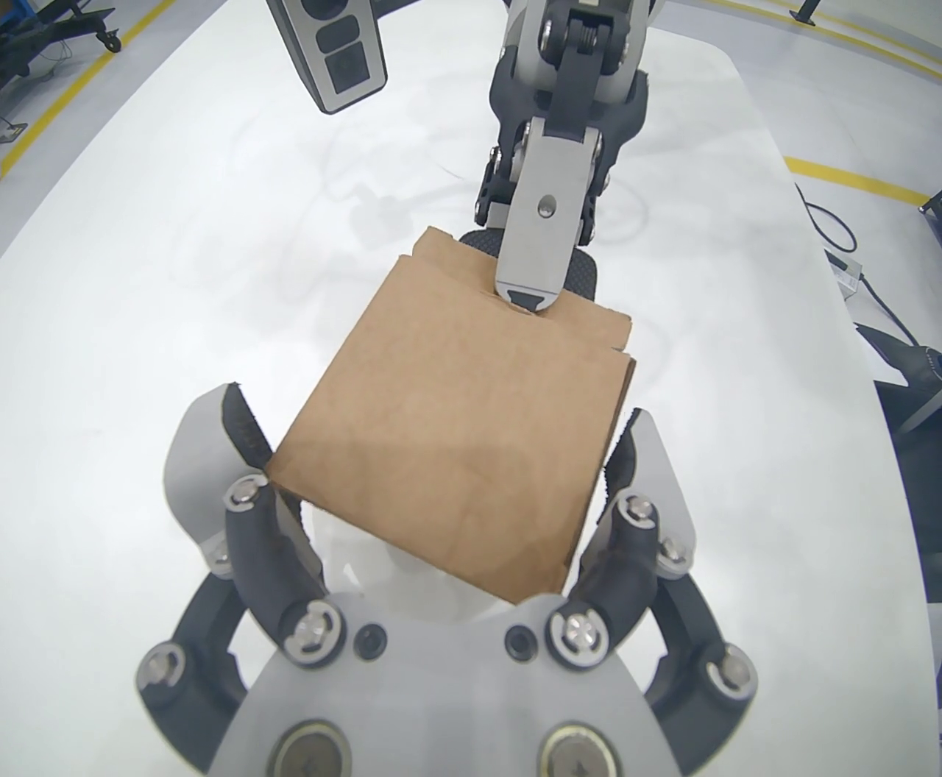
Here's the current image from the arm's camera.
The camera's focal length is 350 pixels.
Would the carton at <455, 411> make it through a 20 centimetres-wide passage? Answer: yep
From this vantage point, how far off is the carton at <455, 411>? Answer: 10.4 centimetres
